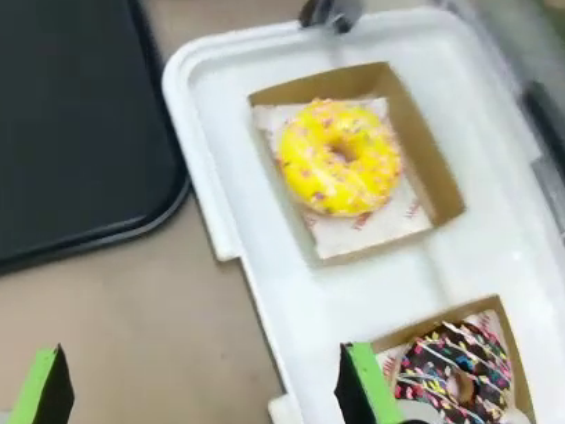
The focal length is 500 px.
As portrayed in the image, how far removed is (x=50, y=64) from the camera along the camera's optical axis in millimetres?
378

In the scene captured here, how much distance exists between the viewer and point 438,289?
37.9 cm

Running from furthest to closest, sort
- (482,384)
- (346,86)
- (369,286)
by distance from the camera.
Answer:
(346,86) → (369,286) → (482,384)

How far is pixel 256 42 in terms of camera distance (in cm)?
39.8

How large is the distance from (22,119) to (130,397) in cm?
23.1

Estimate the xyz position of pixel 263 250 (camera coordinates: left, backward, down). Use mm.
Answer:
(14, -358, 28)

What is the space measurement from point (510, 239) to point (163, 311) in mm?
296

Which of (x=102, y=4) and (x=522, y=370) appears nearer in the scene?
(x=522, y=370)

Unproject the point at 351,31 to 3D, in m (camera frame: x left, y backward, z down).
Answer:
(-0.059, -0.395, -0.150)

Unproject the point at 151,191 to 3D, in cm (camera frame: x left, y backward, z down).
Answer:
(9.6, -35.9, -1.5)

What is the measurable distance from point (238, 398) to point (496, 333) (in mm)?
195

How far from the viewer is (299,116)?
36.9cm

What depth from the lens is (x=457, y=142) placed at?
43.0 centimetres

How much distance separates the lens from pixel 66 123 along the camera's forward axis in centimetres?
36.3

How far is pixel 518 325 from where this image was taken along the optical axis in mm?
384

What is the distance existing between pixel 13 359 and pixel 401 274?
0.292 meters

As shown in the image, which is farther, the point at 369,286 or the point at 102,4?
the point at 102,4

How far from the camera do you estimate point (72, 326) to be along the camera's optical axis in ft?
1.039

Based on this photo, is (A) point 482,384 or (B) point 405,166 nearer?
(A) point 482,384

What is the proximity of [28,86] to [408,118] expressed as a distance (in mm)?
316

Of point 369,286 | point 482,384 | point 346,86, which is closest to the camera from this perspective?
point 482,384

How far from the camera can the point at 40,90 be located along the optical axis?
36.8 cm

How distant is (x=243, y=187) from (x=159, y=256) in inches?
3.18
